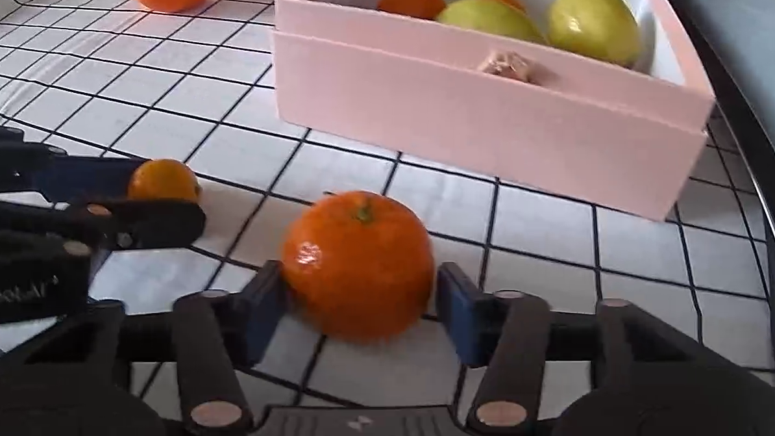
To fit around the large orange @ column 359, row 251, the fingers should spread 1.6 inches.
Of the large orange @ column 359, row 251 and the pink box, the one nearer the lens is the large orange.
